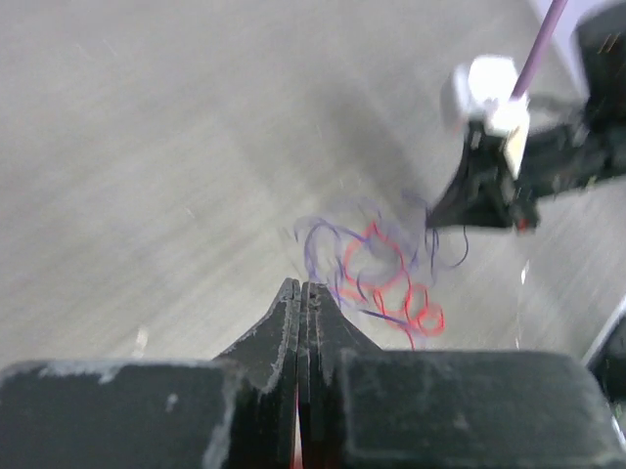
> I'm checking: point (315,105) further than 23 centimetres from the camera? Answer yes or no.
yes
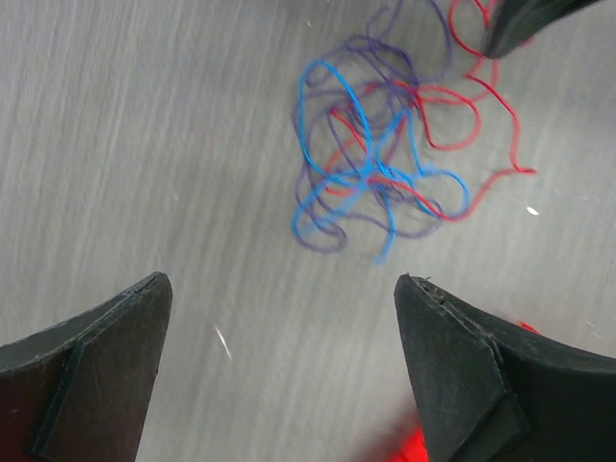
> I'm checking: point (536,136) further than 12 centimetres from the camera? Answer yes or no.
yes
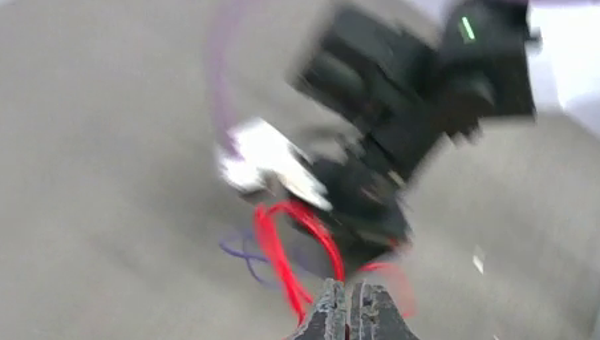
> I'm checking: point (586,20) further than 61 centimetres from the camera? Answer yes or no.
no
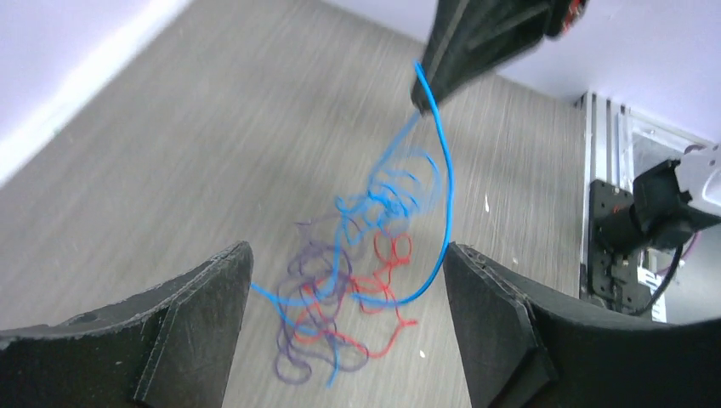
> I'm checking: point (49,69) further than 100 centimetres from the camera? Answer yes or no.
no
